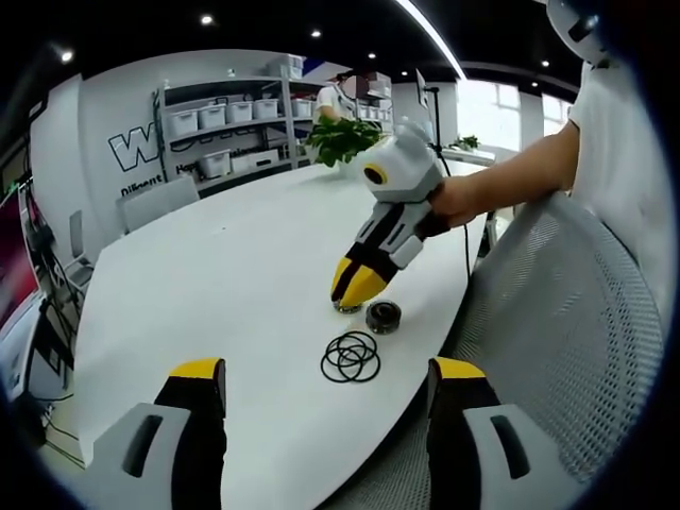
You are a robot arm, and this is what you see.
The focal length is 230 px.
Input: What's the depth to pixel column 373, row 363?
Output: Around 0.217 m.
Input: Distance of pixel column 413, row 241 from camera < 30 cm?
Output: yes
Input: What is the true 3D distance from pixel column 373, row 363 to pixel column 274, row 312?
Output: About 0.150 m, straight-line.
